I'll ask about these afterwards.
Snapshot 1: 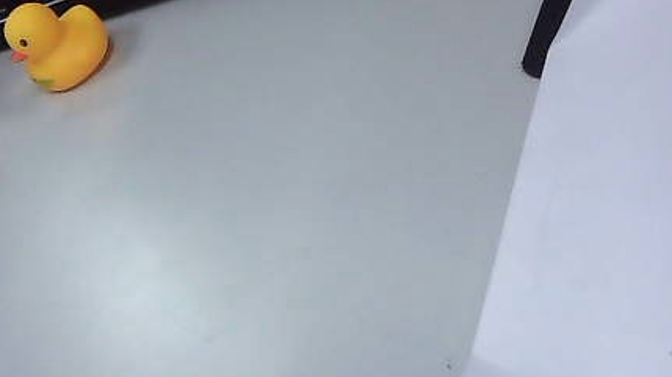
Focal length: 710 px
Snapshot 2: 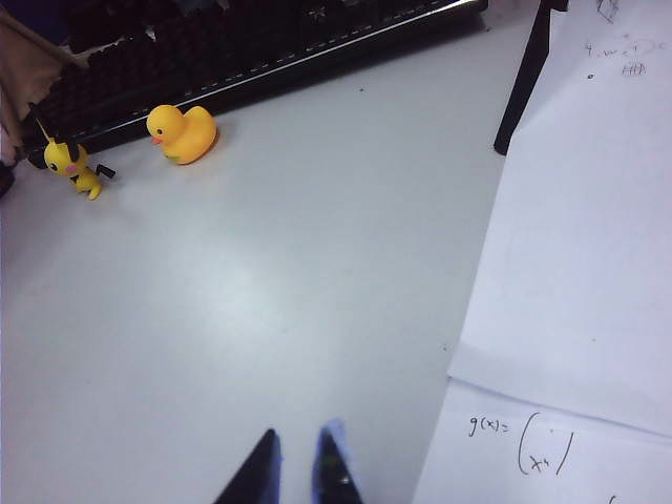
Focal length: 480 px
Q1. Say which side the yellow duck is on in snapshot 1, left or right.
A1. Left.

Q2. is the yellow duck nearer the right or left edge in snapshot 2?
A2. Left.

